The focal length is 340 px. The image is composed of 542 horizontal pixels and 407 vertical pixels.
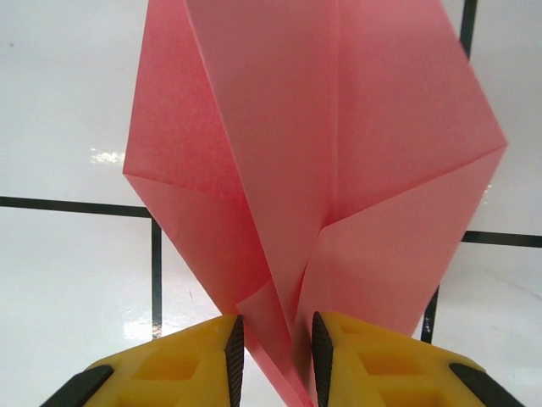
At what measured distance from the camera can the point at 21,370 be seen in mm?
140

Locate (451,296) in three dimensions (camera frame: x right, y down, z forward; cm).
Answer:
(6.3, 3.1, 11.5)

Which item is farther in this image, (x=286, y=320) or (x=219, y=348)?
(x=286, y=320)

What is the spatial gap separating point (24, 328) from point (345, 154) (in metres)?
0.14

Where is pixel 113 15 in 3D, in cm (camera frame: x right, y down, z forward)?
(-5.4, -6.6, 11.4)

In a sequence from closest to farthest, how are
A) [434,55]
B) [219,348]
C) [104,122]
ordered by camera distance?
[219,348] < [434,55] < [104,122]

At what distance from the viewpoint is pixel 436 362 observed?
0.06m

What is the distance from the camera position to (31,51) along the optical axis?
119mm

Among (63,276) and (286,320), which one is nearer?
(286,320)

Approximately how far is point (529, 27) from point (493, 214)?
57mm

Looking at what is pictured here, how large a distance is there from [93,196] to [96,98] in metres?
0.04

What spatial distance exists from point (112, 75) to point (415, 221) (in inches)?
4.47

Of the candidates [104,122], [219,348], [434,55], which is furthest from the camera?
[104,122]

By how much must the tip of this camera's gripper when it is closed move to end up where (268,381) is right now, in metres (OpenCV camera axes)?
(-0.003, 0.032, 0.034)

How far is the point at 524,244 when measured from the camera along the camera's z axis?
0.11m

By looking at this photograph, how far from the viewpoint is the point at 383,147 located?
10.0cm

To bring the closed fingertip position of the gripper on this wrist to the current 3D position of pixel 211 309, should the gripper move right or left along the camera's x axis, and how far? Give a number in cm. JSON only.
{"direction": "left", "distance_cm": 2.4}

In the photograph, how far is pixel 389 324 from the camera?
10.7cm

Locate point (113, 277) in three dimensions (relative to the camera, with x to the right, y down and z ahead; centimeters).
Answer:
(-6.1, 2.7, 12.8)

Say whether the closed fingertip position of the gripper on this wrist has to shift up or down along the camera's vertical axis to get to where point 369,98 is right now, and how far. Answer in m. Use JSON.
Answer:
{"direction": "up", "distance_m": 0.067}

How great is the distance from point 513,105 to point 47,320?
187 millimetres

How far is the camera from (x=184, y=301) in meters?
0.13

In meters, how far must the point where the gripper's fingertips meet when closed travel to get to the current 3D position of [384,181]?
0.05

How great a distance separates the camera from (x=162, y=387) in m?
0.06

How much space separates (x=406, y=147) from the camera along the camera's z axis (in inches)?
3.95

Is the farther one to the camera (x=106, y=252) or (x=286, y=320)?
(x=106, y=252)

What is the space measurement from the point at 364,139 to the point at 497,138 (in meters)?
0.04
